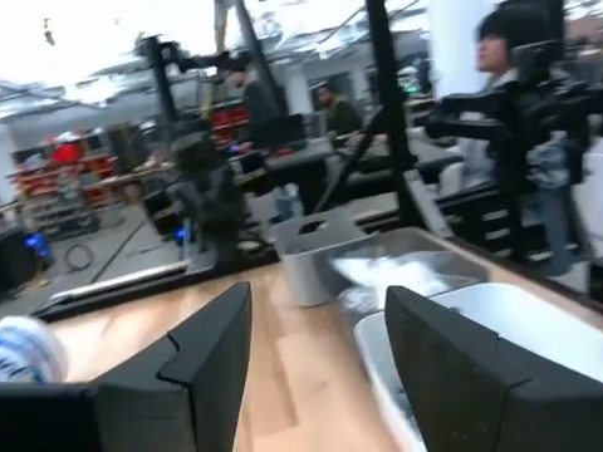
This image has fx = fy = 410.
Input: The spot at (114, 59) or the spot at (170, 294): which one is nearer the camera?
a. the spot at (114, 59)
b. the spot at (170, 294)
Output: b
Input: What's the as-the-crow-flies distance from the spot at (39, 24) to the spot at (385, 19)?
a. 1604 mm
b. 2521 mm
c. 1021 mm
d. 3960 mm
Output: d
Input: How far is the spot at (547, 364) to the spot at (170, 294)?
a. 1258 mm
b. 586 mm
c. 2702 mm
Output: b
Input: How far back from the lens is the spot at (547, 364)?
a. 66 mm
b. 113 mm
Output: a
Input: Looking at this photo, what's the depth of the spot at (39, 24)?
a. 3445 mm
b. 645 mm
c. 1971 mm
d. 1128 mm
Output: a
